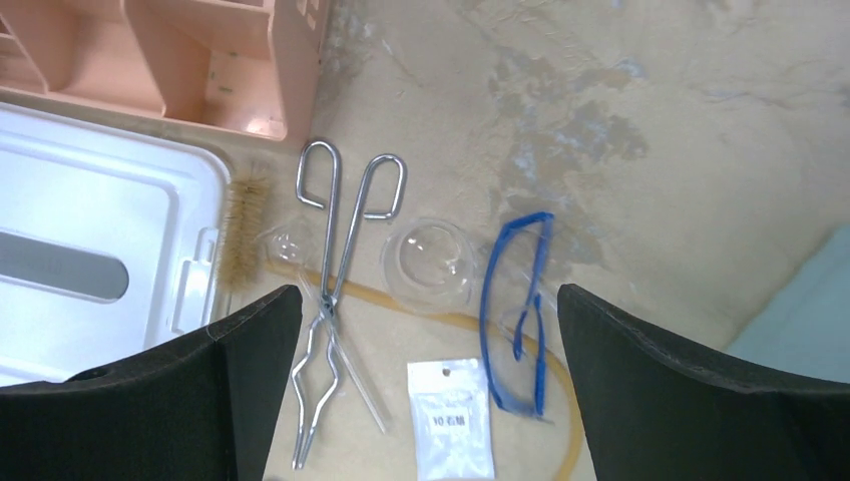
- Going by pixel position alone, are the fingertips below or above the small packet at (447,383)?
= above
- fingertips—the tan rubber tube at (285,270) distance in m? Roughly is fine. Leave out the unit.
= 0.21
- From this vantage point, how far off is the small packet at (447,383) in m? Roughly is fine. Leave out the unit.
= 0.33
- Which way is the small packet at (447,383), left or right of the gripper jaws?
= right
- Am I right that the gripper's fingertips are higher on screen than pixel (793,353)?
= yes
